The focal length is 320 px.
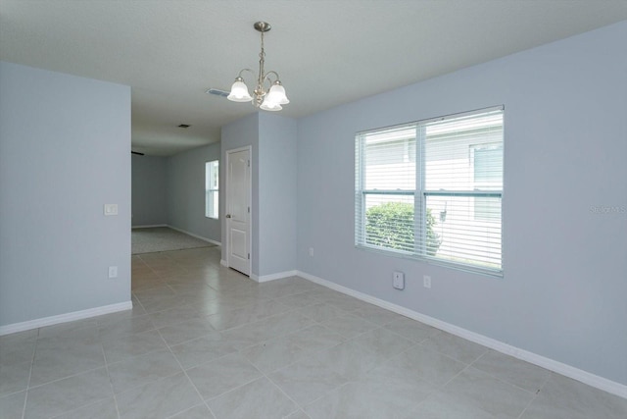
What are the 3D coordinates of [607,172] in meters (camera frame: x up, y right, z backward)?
(0.25, 2.00, -2.15)

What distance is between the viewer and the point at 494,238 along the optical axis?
2732 mm

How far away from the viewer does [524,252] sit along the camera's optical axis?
8.31ft

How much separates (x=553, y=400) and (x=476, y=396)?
0.47 metres

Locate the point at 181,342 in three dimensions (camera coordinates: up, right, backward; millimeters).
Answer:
(-1155, -1142, -2748)

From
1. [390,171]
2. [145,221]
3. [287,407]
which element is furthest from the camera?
[145,221]

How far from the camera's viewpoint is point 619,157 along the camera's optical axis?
6.91 feet

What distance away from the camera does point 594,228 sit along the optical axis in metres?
2.21

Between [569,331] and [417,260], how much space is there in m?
1.30

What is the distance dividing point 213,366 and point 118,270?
182 cm

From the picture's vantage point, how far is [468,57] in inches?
104

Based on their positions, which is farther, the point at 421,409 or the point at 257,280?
the point at 257,280

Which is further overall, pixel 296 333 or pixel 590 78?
pixel 296 333

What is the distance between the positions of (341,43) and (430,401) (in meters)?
2.59

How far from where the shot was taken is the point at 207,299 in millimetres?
3854

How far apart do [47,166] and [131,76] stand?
46.4 inches

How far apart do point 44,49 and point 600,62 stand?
13.8ft

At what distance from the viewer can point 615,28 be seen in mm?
2119

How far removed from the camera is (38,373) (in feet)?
7.45

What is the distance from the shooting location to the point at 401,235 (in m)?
3.47

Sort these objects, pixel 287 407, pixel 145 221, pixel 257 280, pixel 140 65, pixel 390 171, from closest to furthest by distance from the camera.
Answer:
pixel 287 407, pixel 140 65, pixel 390 171, pixel 257 280, pixel 145 221

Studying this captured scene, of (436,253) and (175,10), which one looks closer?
(175,10)

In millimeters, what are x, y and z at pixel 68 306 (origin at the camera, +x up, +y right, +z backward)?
(-969, -2451, -3166)
